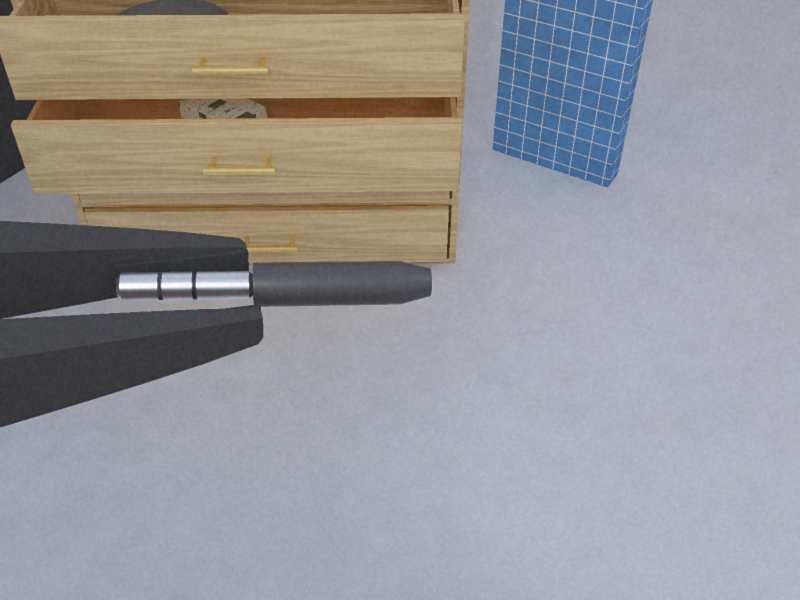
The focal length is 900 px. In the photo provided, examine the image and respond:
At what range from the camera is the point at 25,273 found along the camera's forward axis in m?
0.20

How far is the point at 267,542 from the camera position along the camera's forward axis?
4.048 ft

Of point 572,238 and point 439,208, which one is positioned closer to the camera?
point 439,208

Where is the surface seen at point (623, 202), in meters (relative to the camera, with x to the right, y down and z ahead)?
(0.447, -0.195, 1.795)

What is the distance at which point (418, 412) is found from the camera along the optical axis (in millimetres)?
1401

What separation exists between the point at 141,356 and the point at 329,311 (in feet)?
4.54

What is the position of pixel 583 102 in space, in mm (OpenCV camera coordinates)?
(355, -382, 1738)

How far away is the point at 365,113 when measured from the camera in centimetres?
150.0

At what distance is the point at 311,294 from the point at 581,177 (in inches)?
67.28

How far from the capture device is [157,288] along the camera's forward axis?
0.20 metres

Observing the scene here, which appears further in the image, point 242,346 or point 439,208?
point 439,208

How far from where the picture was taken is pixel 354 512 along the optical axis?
1.27 metres

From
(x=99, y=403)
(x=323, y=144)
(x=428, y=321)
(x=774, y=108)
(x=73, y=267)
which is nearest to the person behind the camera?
(x=73, y=267)

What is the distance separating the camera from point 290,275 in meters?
0.20

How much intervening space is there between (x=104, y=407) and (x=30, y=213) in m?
0.56

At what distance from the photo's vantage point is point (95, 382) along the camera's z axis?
0.18 meters

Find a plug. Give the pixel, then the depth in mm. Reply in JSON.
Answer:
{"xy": [287, 284], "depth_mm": 201}

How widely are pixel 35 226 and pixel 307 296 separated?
0.06m
